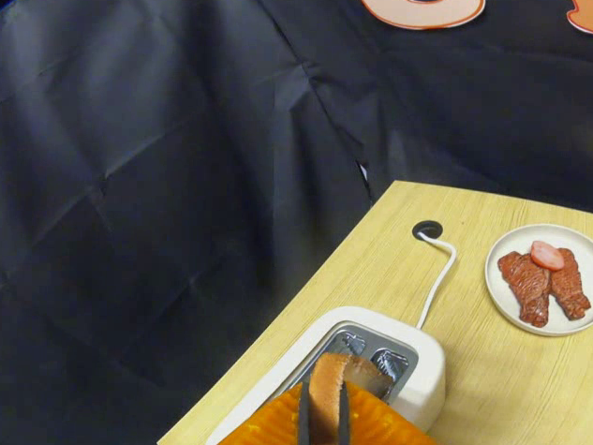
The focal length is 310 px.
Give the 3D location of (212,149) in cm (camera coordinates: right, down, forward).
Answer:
(-22.0, -22.1, 76.0)

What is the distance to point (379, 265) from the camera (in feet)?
1.66

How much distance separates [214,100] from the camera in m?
0.76

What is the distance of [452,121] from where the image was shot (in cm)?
64.9

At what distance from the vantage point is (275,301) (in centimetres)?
96.6

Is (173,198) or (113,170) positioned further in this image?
(173,198)

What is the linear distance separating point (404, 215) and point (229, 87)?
1.998ft

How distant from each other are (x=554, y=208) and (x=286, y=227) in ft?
2.47

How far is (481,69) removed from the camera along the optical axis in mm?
477

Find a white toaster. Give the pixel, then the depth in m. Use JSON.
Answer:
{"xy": [432, 377], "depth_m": 0.172}

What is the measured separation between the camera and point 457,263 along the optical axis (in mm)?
432

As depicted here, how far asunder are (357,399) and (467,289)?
13.94 inches

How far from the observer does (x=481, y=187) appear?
2.307 feet

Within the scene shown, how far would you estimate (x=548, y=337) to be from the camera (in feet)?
0.86

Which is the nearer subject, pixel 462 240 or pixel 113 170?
pixel 462 240

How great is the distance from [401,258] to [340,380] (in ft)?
1.31

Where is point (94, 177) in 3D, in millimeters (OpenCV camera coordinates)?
(-451, -130, 572)

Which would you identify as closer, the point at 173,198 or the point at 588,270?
the point at 588,270
